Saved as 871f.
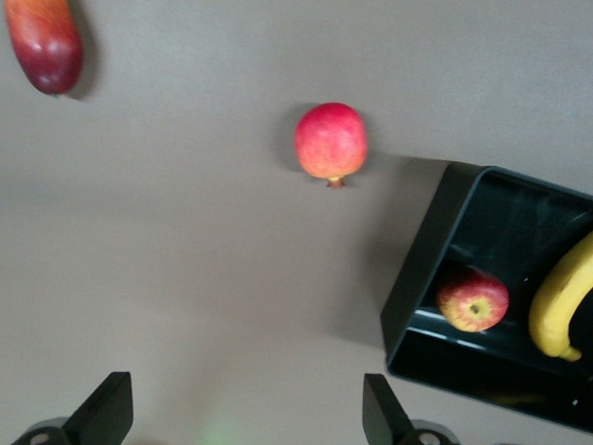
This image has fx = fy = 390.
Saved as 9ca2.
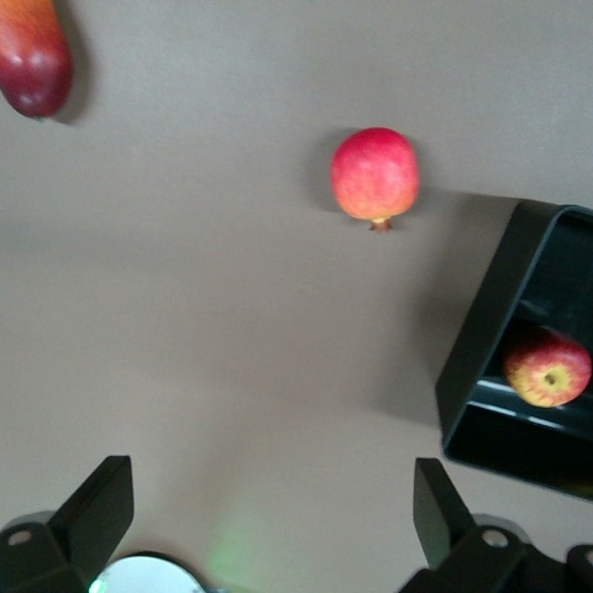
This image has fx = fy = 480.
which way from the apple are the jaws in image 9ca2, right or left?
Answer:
left
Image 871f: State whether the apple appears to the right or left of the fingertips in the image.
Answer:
right
